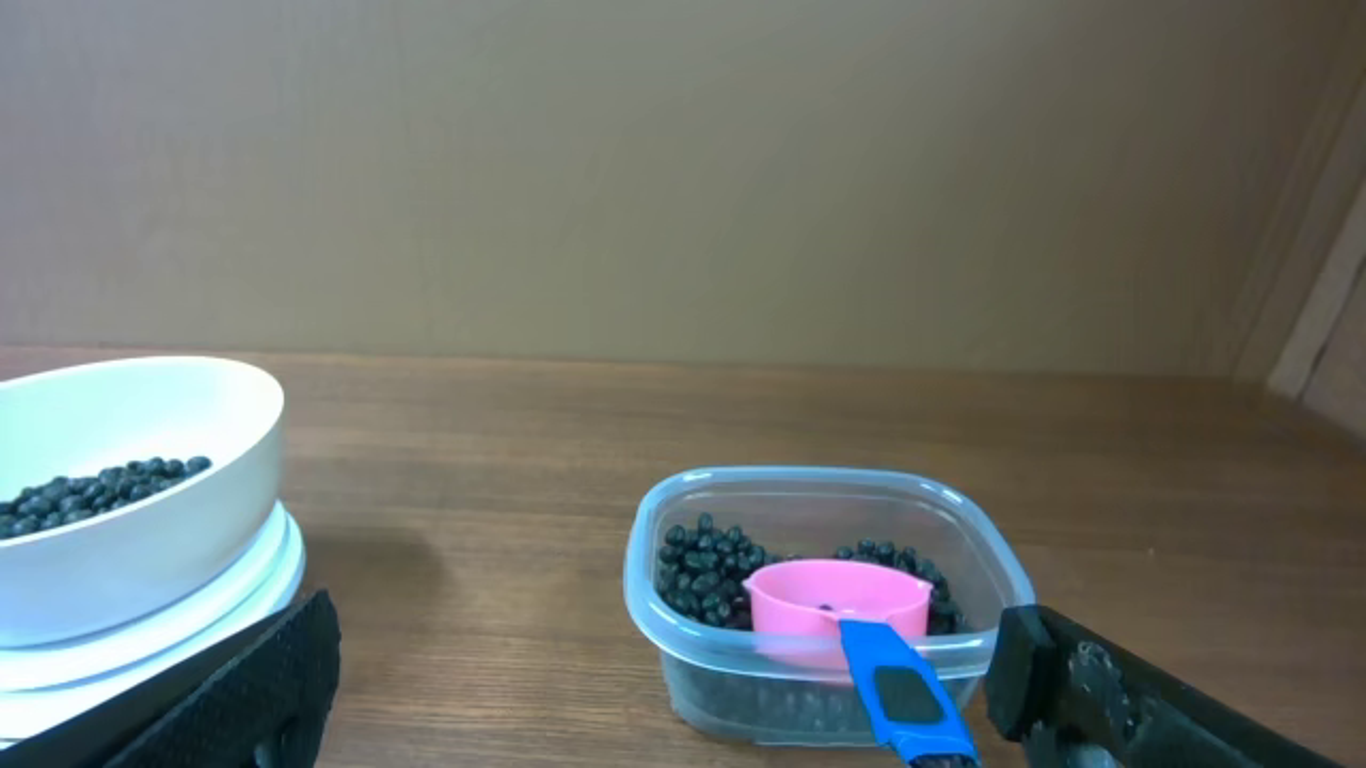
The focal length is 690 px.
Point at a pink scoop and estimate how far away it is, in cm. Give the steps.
Position in the image: (790, 615)
Opposite edges: (749, 592), (928, 606)
Span in the image = √((928 - 749)² + (606 - 592)²) = 180 px
True span ≈ 7.0 cm
Depth = focal length × true span / span in the image = 690 × 7.0 / 180 = 26.8 cm
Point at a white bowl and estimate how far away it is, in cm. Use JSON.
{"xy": [92, 417], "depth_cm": 35.9}
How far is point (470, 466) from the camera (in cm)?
47.2
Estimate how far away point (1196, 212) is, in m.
0.572
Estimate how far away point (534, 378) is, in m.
0.597
